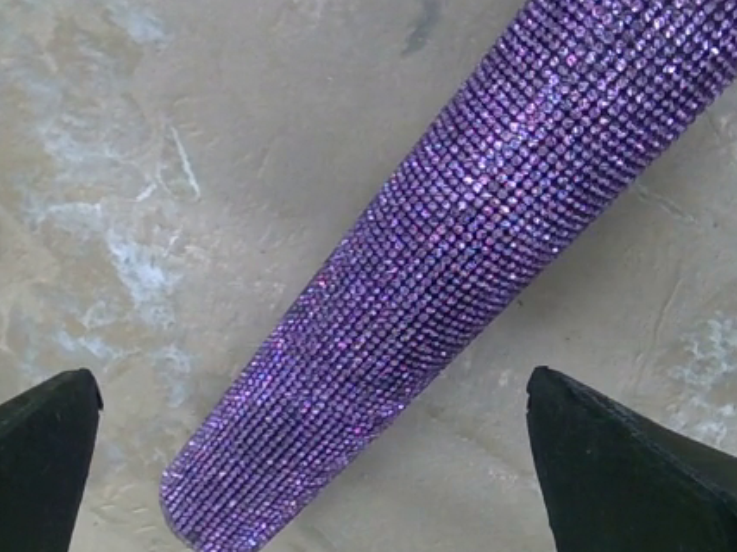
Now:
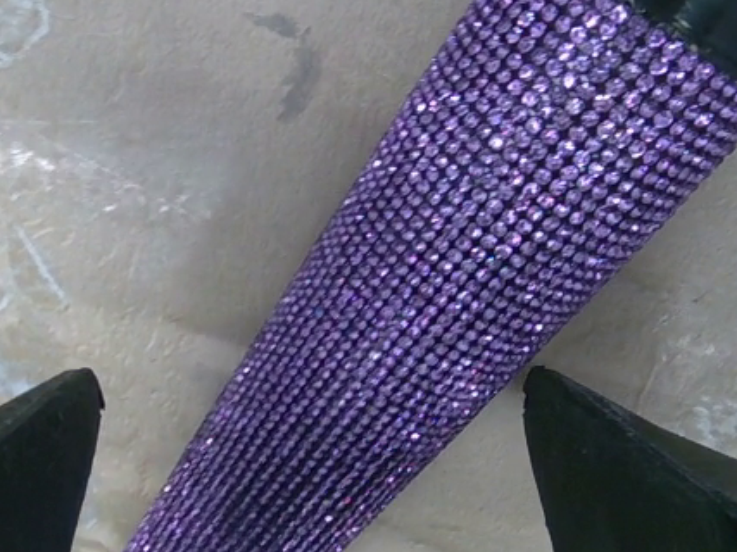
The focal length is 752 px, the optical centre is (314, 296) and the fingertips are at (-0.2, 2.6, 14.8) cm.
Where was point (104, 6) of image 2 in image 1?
out of view
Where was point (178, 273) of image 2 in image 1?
[299, 175]
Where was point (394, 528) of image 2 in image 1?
[442, 421]
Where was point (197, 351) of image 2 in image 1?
[303, 245]
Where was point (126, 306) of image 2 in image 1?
[250, 201]
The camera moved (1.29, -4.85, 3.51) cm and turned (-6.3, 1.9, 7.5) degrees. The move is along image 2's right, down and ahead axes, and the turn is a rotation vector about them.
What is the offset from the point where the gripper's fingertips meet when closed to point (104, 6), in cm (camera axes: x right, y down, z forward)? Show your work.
In image 1: out of view, so can't triangulate
Estimated depth ≈ 14.2 cm
Right of the camera = (x - centre x) × depth / focal length = (104 - 314) × 14.2 / 752 = -4.0 cm
Down from the camera = (y - centre y) × depth / focal length = (6 - 296) × 14.2 / 752 = -5.5 cm
Offset = (right, down, depth) - fingertips = (-4.0, -5.5, 14.2) - (-0.2, 2.6, 14.8) = (-3.8, -8.1, -0.6) cm
Is that point where the fingertips would close? no
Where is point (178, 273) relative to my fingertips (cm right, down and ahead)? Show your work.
In image 1: (299, 175)
Lens distortion: small
Without the rotation = (299, 175) rotated by (6.3, -1.9, -7.5) degrees = (252, 93)
Disparity in y = 93 - 273 = -180 px
Pixels from centre = 93 - 296 = -203 px
Depth = (focal length × move down - pixels from centre × move ahead) / disparity = (752 × (-4.85) - (-203) × 3.51) / (-180) = (-3647.2 - (-712.53)) / (-180) = -2934.67 / (-180) = 16.3 cm
Right of the camera = (x - centre x) × depth / focal length = (178 - 314) × 16.3 / 752 = -2.9 cm
Down from the camera = (y - centre y) × depth / focal length = (273 - 296) × 16.3 / 752 = -0.5 cm
Offset = (right, down, depth) - fingertips = (-2.9, -0.5, 16.3) - (-0.2, 2.6, 14.8) = (-2.7, -3.1, 1.5) cm
Is that point where the fingertips would close? no
